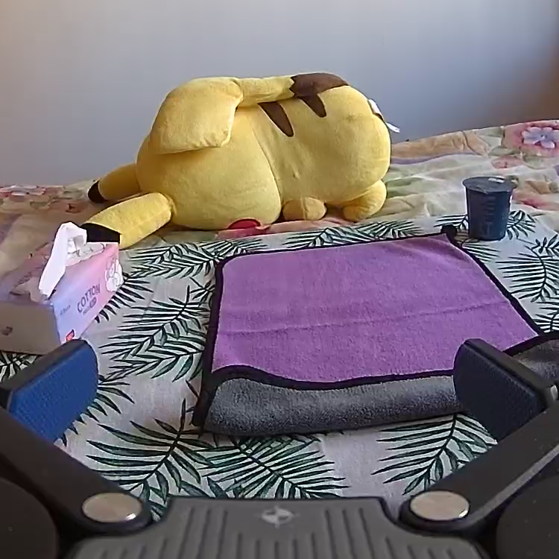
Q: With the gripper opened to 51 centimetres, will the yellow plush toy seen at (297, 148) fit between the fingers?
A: Yes.
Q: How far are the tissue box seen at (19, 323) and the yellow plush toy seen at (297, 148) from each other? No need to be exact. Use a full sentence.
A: The Euclidean distance from the tissue box seen at (19, 323) to the yellow plush toy seen at (297, 148) measures 47 centimetres.
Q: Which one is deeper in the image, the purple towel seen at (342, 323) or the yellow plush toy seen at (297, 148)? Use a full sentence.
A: Checking the yellow plush toy seen at (297, 148) against the purple towel seen at (342, 323), the farther from the camera turns out to be the yellow plush toy.
